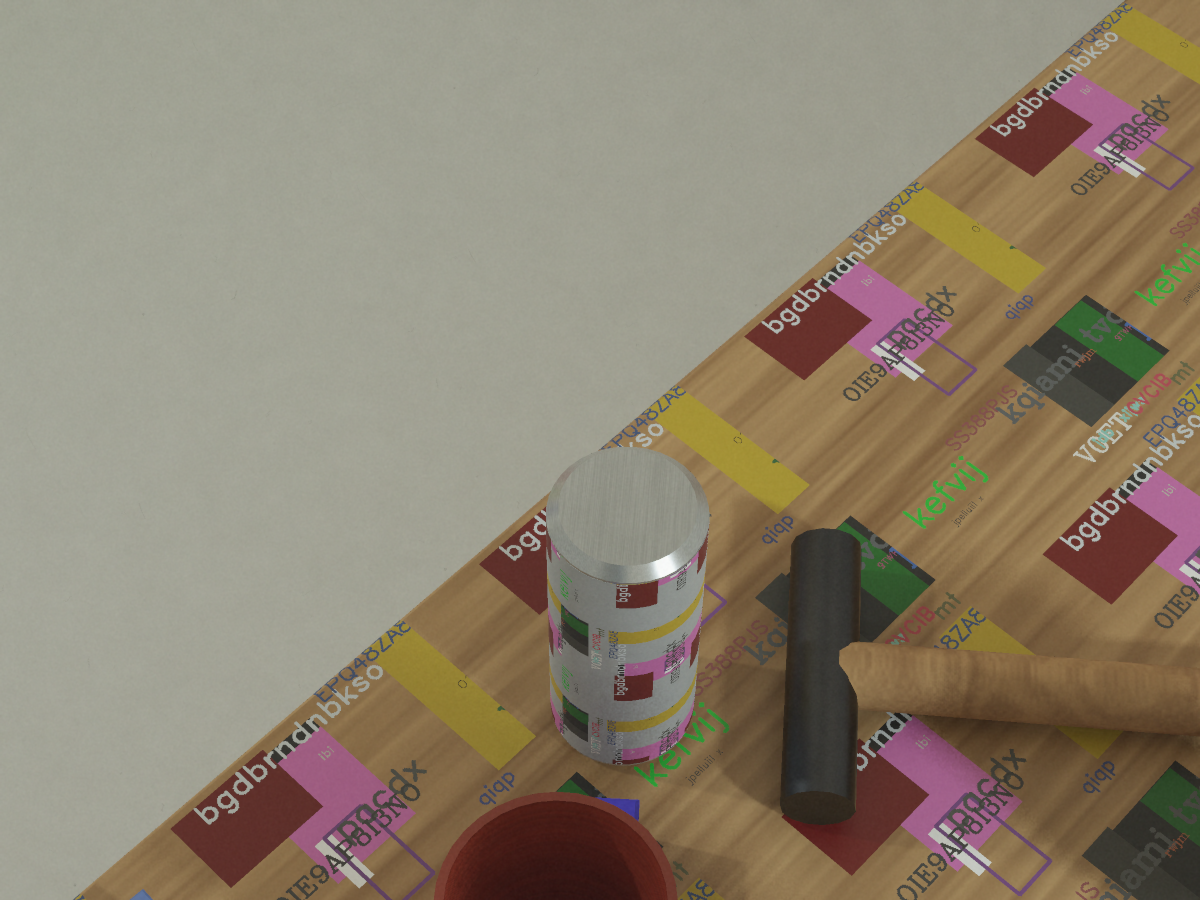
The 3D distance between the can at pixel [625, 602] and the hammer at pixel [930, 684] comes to 14.9 cm.
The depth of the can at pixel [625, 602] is 71.5 cm.
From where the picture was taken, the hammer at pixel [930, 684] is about 80.6 cm away.
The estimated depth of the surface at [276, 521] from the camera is 190.0 cm.
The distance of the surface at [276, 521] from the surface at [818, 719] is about 116.2 cm.
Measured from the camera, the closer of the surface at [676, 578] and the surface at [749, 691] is the surface at [676, 578].
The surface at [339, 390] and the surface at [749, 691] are 119.4 cm apart.
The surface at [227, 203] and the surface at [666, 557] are 147.4 cm apart.
